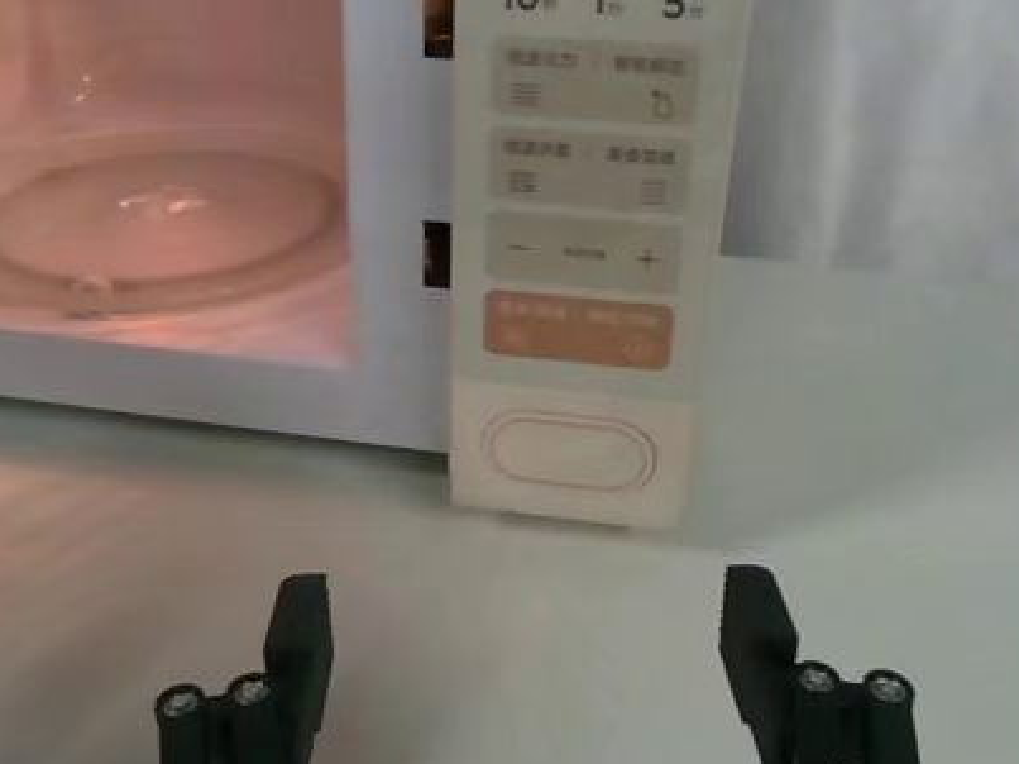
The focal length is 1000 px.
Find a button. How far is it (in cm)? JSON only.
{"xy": [534, 446], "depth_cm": 33.2}
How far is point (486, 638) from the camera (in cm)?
31.2
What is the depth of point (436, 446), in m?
0.37
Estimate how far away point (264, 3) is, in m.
0.61
